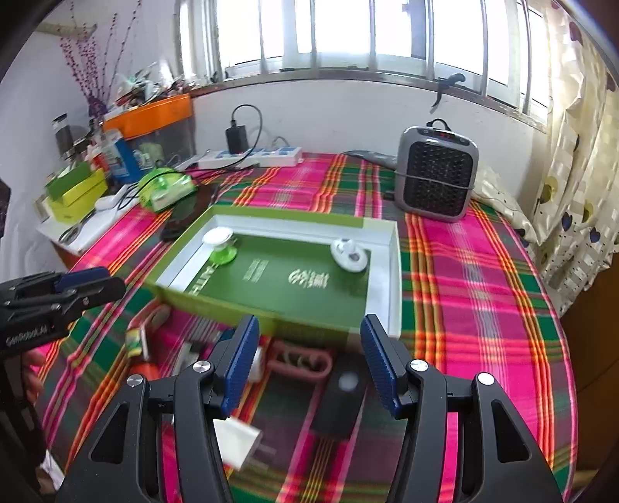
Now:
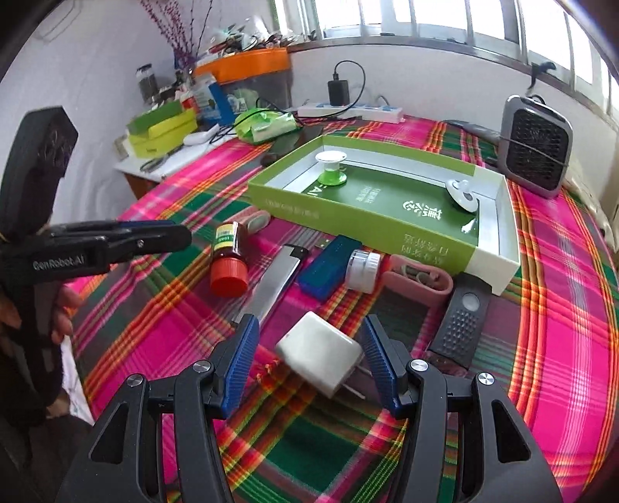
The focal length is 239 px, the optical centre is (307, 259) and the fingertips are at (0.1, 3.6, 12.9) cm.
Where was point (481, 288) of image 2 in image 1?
[360, 364]
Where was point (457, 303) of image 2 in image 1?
[334, 386]
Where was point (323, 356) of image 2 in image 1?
[228, 441]
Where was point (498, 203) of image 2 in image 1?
[391, 251]
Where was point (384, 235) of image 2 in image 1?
[266, 323]
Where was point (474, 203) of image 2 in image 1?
[362, 261]
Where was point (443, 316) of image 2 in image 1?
[321, 399]
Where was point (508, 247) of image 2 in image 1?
[396, 305]
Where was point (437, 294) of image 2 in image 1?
[316, 377]
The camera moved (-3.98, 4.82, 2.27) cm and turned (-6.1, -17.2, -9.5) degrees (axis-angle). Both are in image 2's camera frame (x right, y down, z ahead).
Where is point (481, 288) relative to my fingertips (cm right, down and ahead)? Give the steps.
In image 1: (360, 364)
Lens distortion: too large to triangulate
Depth by eye ≈ 12.2 cm
Right of the camera ≈ 11.1 cm
Down from the camera ≈ 1.9 cm
From the fingertips = (right, down, depth) - fingertips = (11.1, 1.9, 12.2) - (0.1, 3.6, 12.9) = (11.0, -1.7, -0.7) cm
Is that point where the fingertips would close? no
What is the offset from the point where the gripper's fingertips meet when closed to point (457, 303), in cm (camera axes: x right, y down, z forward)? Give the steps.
In image 1: (334, 386)
Lens distortion: too large to triangulate
Depth by eye ≈ 11.8 cm
Right of the camera ≈ 8.8 cm
Down from the camera ≈ 2.6 cm
From the fingertips = (right, down, depth) - fingertips = (8.8, 2.6, 11.8) - (0.1, 3.6, 12.9) = (8.7, -1.0, -1.1) cm
Is that point where the fingertips would close? no
